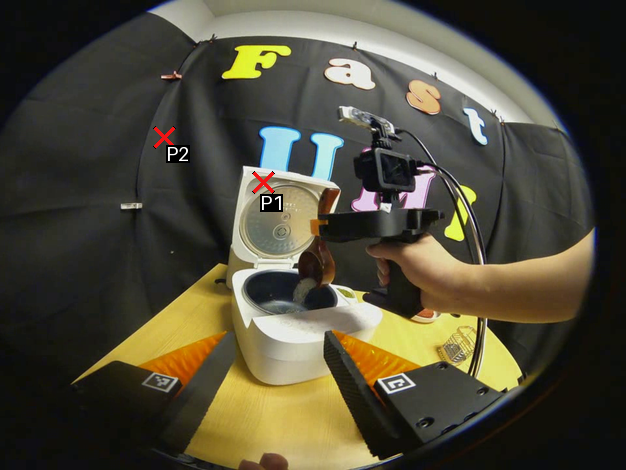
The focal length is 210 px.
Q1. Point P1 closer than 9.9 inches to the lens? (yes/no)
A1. No.

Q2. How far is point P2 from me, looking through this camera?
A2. ~24.3 inches.

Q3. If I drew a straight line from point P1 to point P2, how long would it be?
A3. ~25.7 inches.

